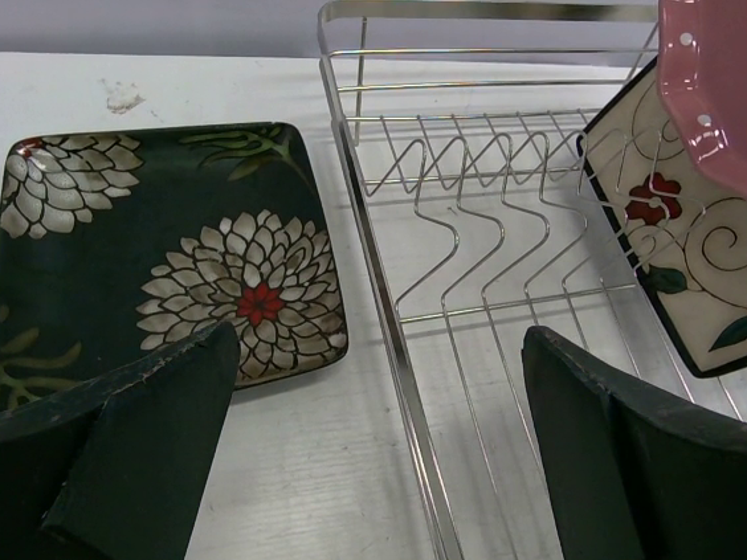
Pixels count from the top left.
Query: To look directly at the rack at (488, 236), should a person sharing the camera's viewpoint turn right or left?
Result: Right.
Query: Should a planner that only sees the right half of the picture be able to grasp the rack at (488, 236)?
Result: Yes.
